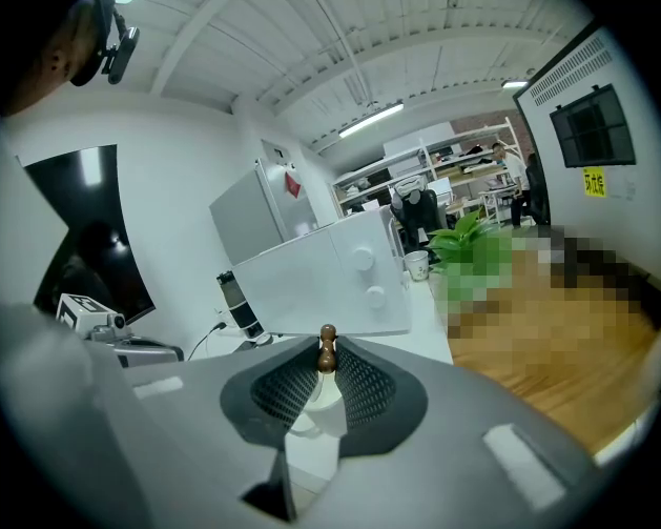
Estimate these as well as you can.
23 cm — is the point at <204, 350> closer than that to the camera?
no
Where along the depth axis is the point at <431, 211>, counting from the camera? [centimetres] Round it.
About 140 cm.
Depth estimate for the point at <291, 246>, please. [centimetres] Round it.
Roughly 33 cm from the viewpoint.
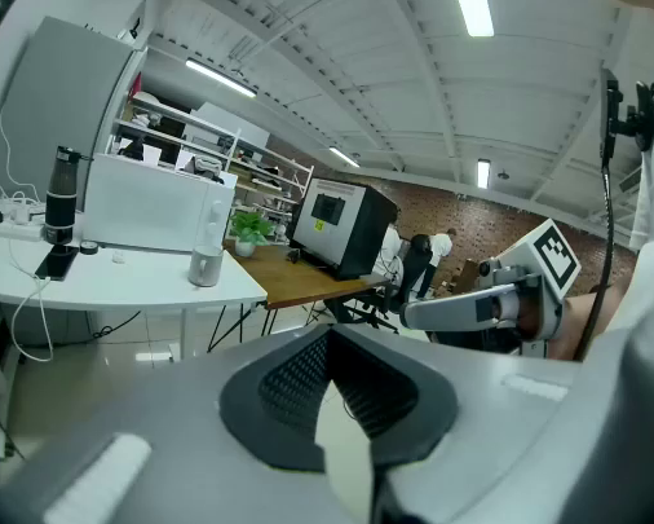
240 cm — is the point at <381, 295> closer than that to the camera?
yes
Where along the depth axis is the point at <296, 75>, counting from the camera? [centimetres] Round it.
About 213 cm.
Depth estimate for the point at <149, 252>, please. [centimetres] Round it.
Roughly 48 cm from the viewpoint.
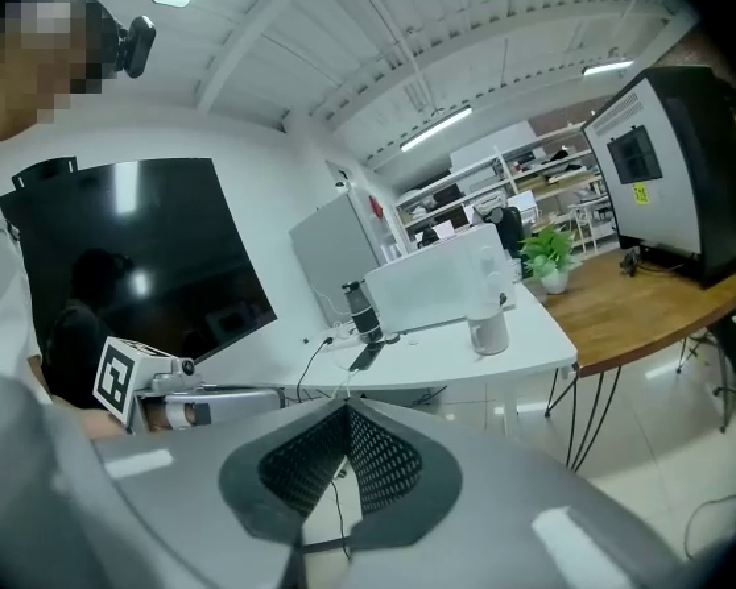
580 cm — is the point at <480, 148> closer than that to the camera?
yes
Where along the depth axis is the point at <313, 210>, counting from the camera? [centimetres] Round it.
About 165 cm.
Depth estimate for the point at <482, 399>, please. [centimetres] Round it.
Roughly 110 cm from the viewpoint.
